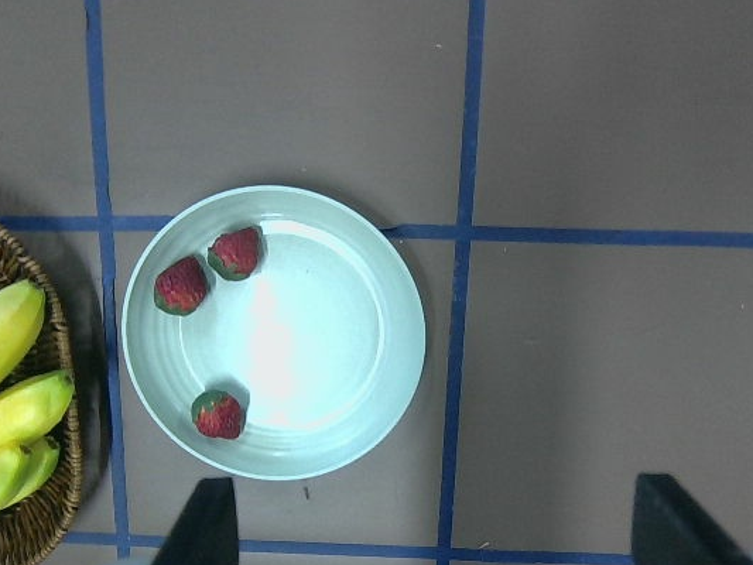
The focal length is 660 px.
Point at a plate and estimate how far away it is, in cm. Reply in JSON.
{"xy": [315, 341], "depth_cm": 44.8}
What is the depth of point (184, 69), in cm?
41.8
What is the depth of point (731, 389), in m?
0.454
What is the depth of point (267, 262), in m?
0.435
